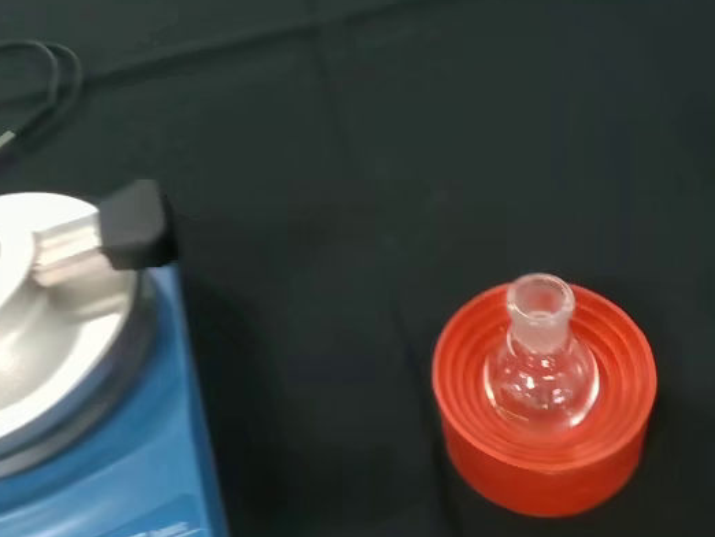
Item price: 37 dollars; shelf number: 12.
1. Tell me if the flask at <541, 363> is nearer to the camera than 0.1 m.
no
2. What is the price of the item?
37 dollars
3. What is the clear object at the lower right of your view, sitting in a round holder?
A small round-bottom glass flask
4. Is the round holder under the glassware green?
No, it's red-orange.
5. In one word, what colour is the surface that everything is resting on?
Black
